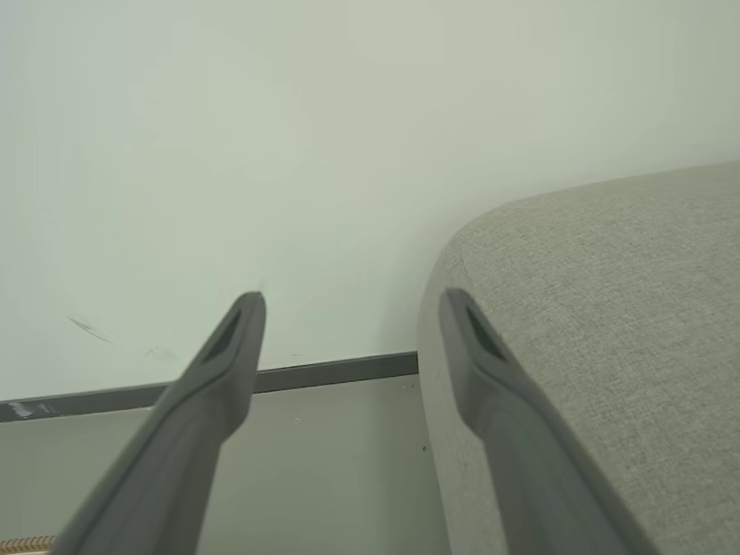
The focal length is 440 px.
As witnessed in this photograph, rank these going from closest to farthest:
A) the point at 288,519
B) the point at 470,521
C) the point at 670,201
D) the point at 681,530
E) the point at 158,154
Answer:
the point at 681,530
the point at 470,521
the point at 670,201
the point at 158,154
the point at 288,519

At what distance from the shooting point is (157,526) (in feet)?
0.187

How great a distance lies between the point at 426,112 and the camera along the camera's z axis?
44.2cm

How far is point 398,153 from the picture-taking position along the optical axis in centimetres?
46.5

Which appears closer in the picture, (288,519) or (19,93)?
(19,93)

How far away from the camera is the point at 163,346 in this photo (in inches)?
24.19

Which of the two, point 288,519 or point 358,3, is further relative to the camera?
point 288,519

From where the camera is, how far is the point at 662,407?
0.642 feet

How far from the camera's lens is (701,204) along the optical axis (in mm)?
304

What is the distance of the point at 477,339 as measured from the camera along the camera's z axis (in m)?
0.093

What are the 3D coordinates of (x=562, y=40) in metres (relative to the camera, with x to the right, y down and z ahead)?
(0.172, -0.212, 0.411)

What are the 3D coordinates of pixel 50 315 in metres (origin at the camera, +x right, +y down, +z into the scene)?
(-0.444, 0.053, 0.569)

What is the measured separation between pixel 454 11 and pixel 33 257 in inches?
21.58

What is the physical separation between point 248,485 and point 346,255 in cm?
32.9

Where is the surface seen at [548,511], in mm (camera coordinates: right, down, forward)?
(25, 32, 62)

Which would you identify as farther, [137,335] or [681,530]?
[137,335]

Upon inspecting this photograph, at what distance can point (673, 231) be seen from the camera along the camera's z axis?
0.283 meters

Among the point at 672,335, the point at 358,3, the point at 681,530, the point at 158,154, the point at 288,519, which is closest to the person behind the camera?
the point at 681,530

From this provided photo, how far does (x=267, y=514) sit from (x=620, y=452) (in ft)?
1.524

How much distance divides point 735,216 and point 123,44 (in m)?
0.493

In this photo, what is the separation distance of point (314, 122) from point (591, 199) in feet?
0.847

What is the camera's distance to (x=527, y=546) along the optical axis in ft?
0.208

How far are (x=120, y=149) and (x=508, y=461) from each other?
493mm
